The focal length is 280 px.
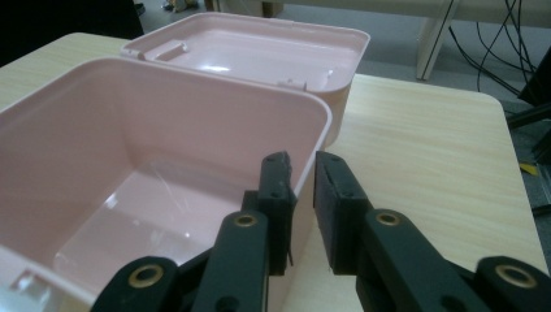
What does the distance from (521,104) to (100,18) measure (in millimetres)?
1821

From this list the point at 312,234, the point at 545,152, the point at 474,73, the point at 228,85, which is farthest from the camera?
the point at 474,73

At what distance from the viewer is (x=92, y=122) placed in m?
0.255

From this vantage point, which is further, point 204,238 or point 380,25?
point 380,25

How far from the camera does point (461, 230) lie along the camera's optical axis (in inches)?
10.03

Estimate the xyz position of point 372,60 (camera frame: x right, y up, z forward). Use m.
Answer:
(0.564, 0.554, 1.634)

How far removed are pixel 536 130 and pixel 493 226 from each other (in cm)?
128.0

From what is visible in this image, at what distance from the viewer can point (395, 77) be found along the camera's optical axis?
4.924 feet

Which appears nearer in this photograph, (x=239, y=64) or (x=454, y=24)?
(x=239, y=64)

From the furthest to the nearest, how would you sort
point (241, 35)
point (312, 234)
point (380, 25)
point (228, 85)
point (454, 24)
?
1. point (380, 25)
2. point (454, 24)
3. point (241, 35)
4. point (312, 234)
5. point (228, 85)

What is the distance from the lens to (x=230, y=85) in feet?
0.705

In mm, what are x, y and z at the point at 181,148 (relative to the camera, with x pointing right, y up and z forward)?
(-98, 7, 294)

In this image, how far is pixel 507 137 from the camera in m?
0.332

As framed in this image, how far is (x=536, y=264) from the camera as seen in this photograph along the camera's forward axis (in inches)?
9.15

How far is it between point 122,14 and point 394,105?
1.195 m

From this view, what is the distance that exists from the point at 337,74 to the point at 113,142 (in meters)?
0.231

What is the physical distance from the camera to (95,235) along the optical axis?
10.23 inches

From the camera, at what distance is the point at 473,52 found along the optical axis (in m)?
1.556

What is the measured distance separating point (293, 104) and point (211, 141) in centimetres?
10.1

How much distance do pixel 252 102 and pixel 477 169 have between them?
0.255 meters

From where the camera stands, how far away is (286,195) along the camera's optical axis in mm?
77

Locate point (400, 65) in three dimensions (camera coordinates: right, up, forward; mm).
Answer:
(707, 508, 1581)

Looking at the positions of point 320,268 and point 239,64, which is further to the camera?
point 239,64
